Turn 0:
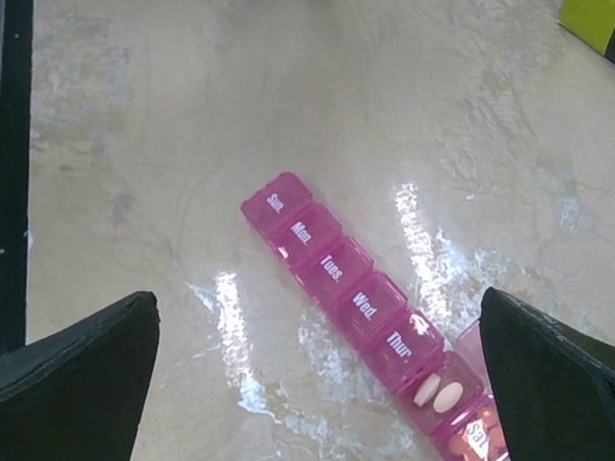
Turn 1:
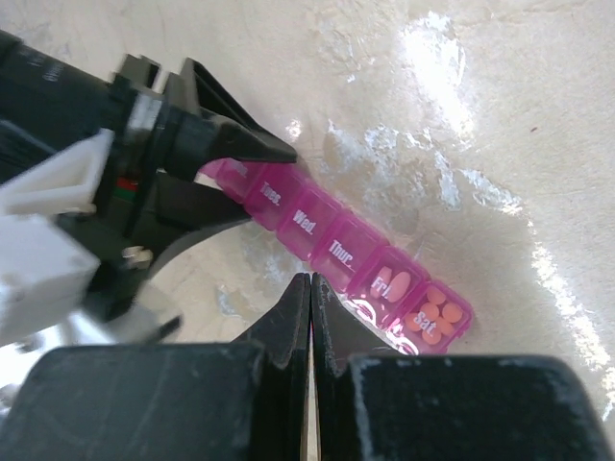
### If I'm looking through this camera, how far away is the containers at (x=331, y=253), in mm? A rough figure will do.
212

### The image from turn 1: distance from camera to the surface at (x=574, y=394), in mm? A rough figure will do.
33

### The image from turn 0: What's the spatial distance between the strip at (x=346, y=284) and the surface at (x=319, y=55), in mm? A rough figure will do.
185

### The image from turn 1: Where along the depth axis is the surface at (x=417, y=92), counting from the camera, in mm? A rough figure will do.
212

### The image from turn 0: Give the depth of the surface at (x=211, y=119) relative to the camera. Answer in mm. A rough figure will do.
395

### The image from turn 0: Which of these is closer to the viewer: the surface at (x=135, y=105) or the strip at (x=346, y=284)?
strip at (x=346, y=284)

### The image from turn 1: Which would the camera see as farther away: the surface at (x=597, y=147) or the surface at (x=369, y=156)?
surface at (x=369, y=156)

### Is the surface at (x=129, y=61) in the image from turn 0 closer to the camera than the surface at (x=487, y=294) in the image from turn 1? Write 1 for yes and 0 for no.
0

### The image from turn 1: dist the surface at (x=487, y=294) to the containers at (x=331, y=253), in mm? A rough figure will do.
86

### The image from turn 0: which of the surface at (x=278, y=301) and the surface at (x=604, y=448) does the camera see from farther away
surface at (x=278, y=301)

